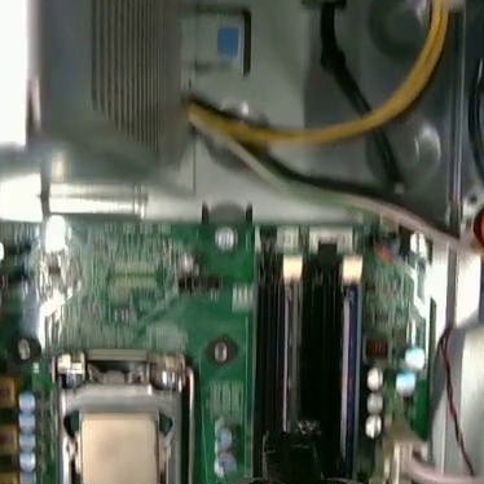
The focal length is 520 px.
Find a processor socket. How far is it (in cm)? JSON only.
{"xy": [119, 454], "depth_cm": 19.3}
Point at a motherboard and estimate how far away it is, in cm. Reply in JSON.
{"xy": [49, 373], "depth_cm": 19.4}
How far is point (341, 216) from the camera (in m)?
0.200
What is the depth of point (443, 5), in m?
0.130
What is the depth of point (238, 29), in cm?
20.1
